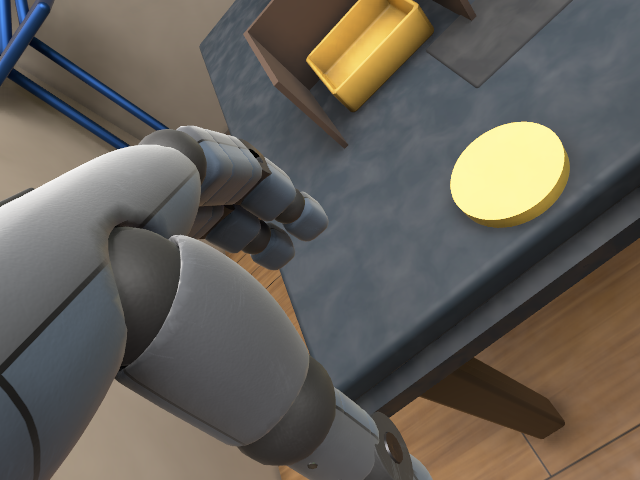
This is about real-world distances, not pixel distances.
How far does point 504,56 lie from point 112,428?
114.8cm

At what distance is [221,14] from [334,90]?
169.2 cm

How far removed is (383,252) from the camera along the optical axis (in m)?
0.52

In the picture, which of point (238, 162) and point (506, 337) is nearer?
point (238, 162)

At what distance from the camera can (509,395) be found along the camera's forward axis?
0.75 metres

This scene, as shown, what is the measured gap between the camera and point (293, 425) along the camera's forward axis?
0.08m

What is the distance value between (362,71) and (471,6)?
0.16 metres

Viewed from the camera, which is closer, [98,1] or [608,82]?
[608,82]

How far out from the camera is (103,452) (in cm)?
104.0

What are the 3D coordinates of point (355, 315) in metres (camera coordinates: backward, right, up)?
(-0.509, 0.040, -0.086)

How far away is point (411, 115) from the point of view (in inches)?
23.02

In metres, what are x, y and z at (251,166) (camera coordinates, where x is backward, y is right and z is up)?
(-0.140, -0.021, 0.023)

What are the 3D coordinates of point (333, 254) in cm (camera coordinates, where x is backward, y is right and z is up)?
(-57.3, 1.7, -1.9)

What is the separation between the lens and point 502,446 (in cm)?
103.7

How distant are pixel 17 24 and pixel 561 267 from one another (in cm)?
221.7

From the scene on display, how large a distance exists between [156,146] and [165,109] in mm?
2345

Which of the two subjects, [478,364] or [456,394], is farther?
[478,364]

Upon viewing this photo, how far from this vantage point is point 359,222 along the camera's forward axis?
56.6 cm

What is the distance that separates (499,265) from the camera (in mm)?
427

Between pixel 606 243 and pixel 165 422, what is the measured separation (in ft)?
3.85

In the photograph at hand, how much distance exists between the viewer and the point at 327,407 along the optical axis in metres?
0.09

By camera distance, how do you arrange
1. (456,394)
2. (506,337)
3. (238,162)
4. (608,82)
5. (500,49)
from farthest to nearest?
(506,337) → (456,394) → (500,49) → (608,82) → (238,162)

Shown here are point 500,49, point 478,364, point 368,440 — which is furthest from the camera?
point 478,364
